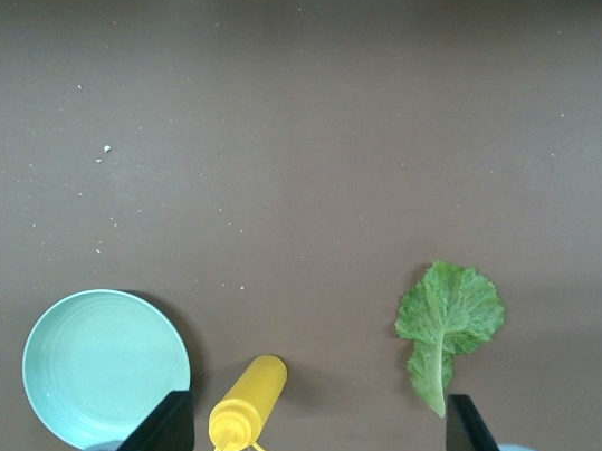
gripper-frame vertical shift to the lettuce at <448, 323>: down by 66 mm
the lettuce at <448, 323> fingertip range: 352 mm
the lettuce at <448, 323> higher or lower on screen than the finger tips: higher
